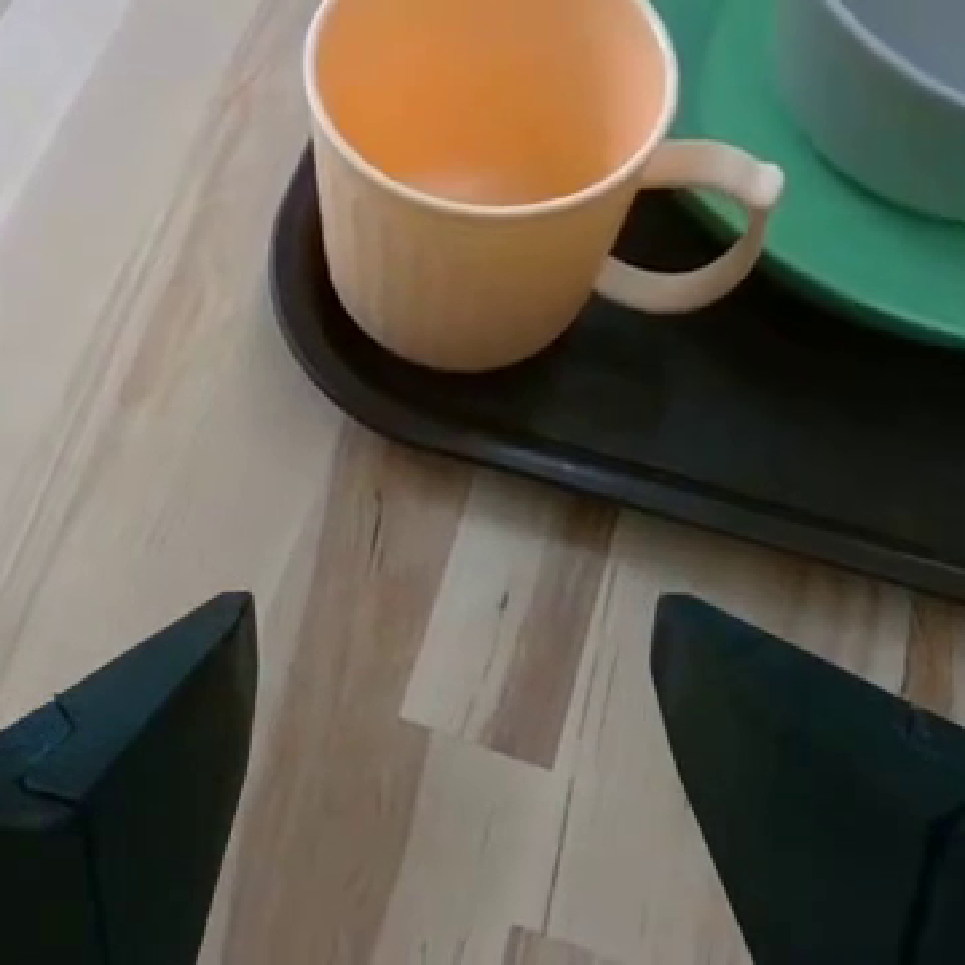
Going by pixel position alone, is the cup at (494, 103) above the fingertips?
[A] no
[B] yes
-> B
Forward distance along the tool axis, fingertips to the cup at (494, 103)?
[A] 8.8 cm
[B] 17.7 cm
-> B
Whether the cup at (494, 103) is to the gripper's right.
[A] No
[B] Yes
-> B
